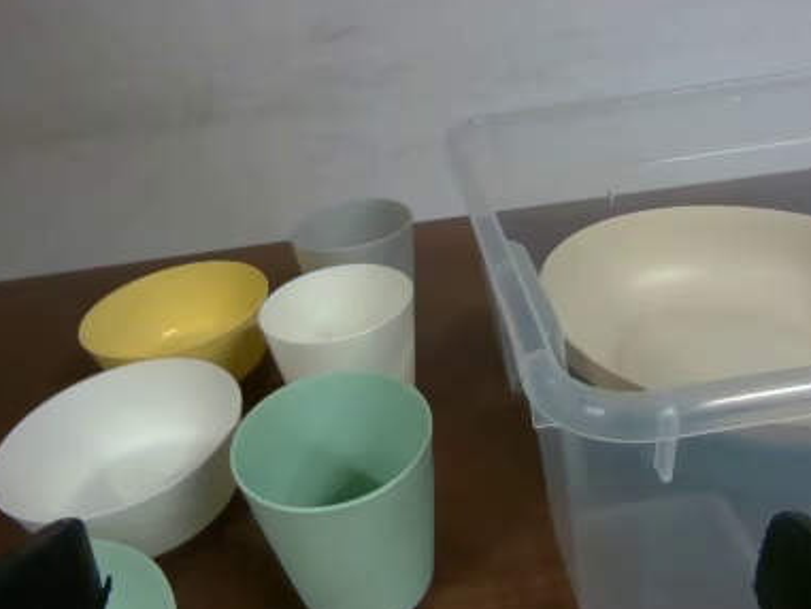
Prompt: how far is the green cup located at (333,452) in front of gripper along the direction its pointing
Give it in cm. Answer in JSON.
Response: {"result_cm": 16.8}

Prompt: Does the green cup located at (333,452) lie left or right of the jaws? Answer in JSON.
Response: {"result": "left"}

